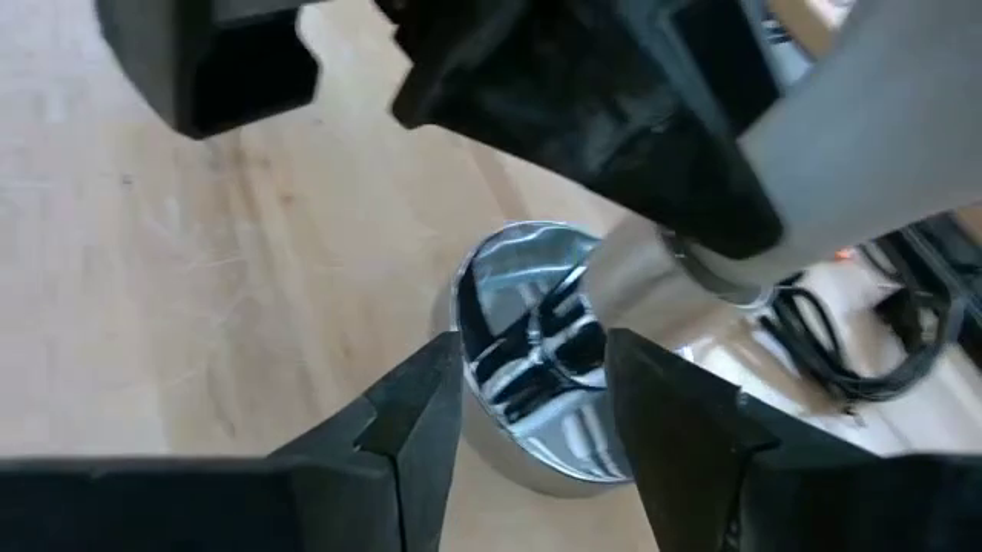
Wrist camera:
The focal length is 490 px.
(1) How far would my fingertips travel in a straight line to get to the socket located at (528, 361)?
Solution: 5.4 cm
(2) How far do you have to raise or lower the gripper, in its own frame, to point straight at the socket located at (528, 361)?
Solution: 2.7 cm down
